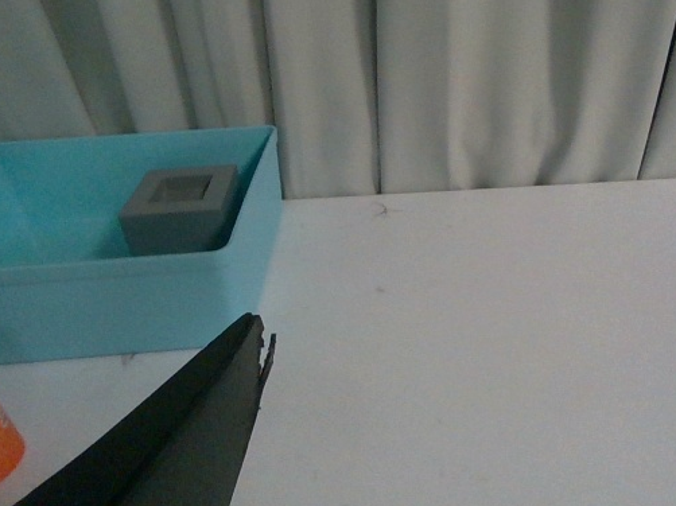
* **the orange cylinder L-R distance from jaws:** left: 27.6 cm
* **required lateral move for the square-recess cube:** left
